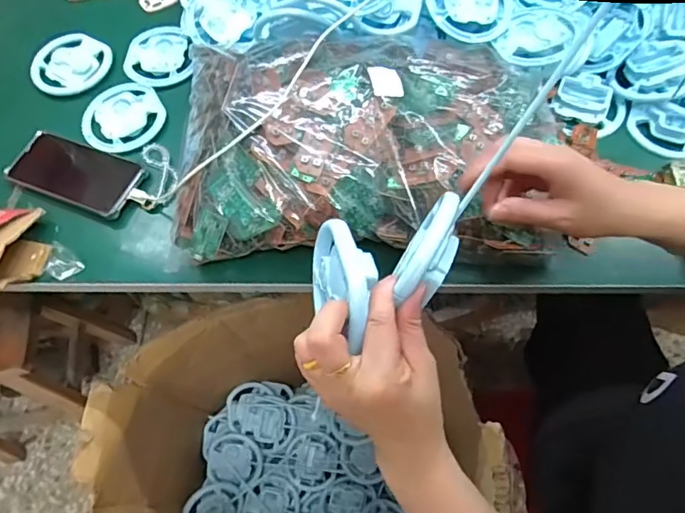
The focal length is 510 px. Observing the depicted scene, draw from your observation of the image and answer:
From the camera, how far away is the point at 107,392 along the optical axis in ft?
2.237

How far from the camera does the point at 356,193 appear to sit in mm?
494

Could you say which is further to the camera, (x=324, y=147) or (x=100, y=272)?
(x=100, y=272)

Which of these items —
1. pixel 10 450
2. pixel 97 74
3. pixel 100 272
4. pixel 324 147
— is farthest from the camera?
pixel 10 450

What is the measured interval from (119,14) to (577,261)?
723 mm

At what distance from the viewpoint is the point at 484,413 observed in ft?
4.052

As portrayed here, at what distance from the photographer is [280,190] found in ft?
1.646

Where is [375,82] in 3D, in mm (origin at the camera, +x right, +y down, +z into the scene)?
(34, -176, 513)

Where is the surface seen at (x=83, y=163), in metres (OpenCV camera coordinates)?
(-0.546, -0.196, 1.091)

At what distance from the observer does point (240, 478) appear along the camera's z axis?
948mm

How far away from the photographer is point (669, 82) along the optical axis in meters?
0.578

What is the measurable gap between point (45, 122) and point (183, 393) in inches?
17.46

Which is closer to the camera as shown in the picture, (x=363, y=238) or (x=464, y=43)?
(x=363, y=238)

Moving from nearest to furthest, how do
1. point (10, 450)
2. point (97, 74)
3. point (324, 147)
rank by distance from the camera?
point (324, 147) → point (97, 74) → point (10, 450)

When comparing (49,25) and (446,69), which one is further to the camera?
(49,25)

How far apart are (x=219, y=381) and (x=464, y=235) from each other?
636mm

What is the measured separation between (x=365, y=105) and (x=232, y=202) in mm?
164

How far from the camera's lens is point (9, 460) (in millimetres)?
1232

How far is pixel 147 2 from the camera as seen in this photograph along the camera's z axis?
77.3cm

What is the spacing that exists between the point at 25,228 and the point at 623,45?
730 mm

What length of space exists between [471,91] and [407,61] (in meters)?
0.075

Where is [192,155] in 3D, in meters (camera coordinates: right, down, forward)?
(-0.158, -0.106, 0.543)

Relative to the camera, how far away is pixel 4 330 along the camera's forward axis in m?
0.896
